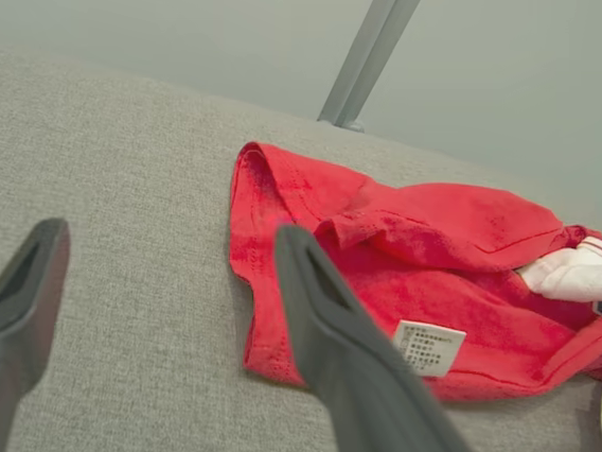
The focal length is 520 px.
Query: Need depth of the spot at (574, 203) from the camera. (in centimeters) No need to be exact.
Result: 53 centimetres
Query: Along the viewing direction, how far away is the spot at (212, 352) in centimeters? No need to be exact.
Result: 22 centimetres
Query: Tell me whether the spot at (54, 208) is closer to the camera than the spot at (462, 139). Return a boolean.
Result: true
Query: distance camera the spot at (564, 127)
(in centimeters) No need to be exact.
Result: 90 centimetres
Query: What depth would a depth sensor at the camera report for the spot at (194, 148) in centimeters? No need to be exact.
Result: 33 centimetres
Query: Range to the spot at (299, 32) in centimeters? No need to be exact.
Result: 70 centimetres
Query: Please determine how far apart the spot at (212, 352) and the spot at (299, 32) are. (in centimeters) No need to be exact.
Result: 57 centimetres
